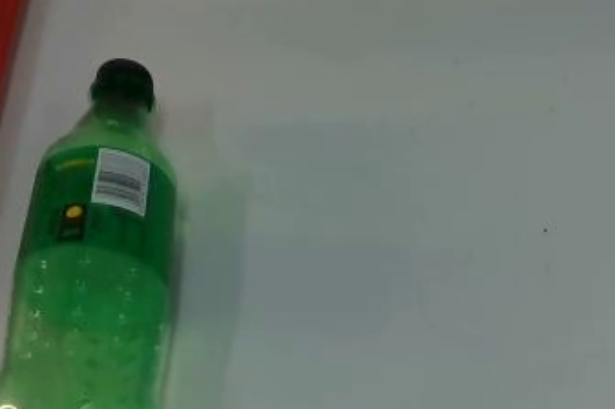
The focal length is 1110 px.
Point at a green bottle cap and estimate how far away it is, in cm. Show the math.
Pixel: (125, 79)
Opposite edges: (96, 76), (151, 87)
Size in pixels = sqrt((151 - 96)**2 + (87 - 76)**2) = 56 px
Actual size ~ 2.7 cm
Depth = focal length * actual size / size in pixels = 1110 * 2.7 / 56 = 53.5 cm
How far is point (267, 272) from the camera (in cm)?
52.4
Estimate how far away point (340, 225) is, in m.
0.541
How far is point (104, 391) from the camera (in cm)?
42.9
